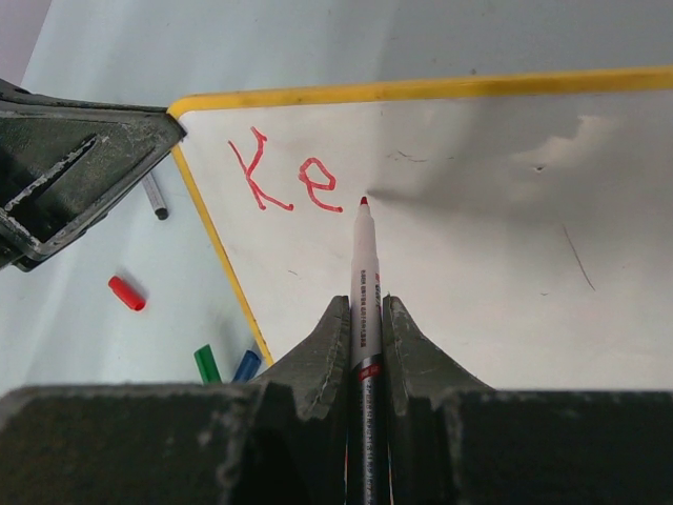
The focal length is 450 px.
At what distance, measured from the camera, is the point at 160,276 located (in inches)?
16.68

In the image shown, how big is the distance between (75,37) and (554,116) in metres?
0.580

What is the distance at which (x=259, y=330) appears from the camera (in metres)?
0.285

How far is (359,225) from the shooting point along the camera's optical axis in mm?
172

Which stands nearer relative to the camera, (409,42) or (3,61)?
(409,42)

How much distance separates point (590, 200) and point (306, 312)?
15.7 centimetres

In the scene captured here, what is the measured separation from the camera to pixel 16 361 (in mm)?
486

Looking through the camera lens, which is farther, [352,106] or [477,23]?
[477,23]

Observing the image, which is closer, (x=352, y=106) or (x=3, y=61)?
(x=352, y=106)

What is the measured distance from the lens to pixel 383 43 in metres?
0.368

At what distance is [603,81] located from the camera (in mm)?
130

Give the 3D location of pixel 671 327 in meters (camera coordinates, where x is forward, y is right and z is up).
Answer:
(0.171, 0.135, -0.030)

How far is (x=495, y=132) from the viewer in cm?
15.1

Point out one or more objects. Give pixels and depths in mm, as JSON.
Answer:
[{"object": "slim white red-tipped marker", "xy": [362, 253], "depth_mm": 161}]

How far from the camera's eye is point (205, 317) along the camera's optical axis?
0.395 m

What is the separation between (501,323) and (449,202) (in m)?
0.069

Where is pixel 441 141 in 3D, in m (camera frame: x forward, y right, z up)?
(0.161, 0.038, 0.040)

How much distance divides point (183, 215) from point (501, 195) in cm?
32.8
